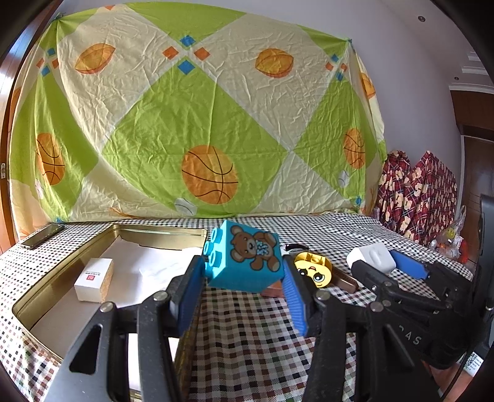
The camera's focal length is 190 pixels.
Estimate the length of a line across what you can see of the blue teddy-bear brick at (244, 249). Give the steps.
True size ≈ 3.9 cm
Opposite edges: (239, 290), (248, 226)
Size in pixels = √((248 - 239)² + (290 - 226)²) = 65 px
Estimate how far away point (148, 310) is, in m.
0.06
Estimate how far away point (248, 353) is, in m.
0.14
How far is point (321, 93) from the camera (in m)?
0.52
